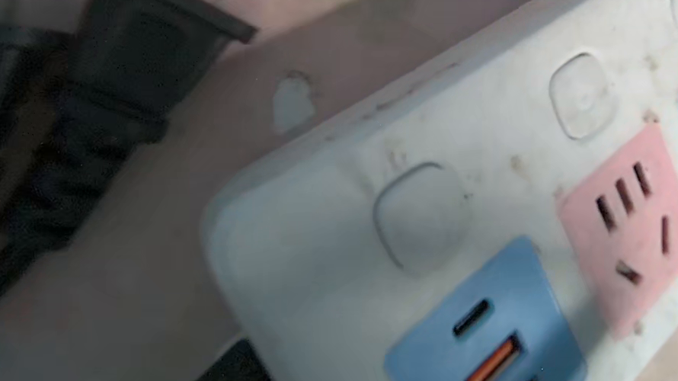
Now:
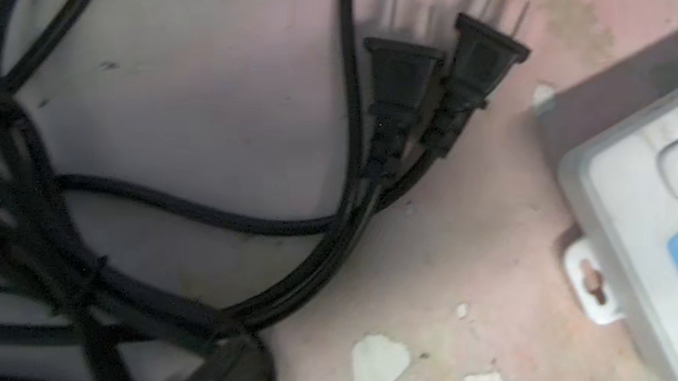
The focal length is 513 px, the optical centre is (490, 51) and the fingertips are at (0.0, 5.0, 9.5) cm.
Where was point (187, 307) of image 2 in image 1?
out of view
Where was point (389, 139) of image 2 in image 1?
out of view
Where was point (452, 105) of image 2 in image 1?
[75, 142]
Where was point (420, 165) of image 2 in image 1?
out of view
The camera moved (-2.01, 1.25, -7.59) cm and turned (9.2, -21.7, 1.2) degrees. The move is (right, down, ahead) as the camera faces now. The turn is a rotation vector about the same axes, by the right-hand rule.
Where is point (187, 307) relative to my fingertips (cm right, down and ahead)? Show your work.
Match in image 1: out of view, so can't triangulate
Depth ≈ 15.0 cm
Right of the camera ≈ -8.8 cm
Down from the camera ≈ 6.9 cm
Offset = (right, down, depth) − fingertips = (-8.8, 6.9, 15.0) − (0.0, 5.0, 9.5) = (-8.8, 1.9, 5.5) cm
Between the fingers? no
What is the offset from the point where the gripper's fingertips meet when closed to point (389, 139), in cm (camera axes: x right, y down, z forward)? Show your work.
Match in image 1: out of view, so can't triangulate
Depth ≈ 16.5 cm
Right of the camera ≈ -3.2 cm
Down from the camera ≈ 2.6 cm
Offset = (right, down, depth) − fingertips = (-3.2, 2.6, 16.5) − (0.0, 5.0, 9.5) = (-3.2, -2.4, 7.0) cm
Between the fingers? no
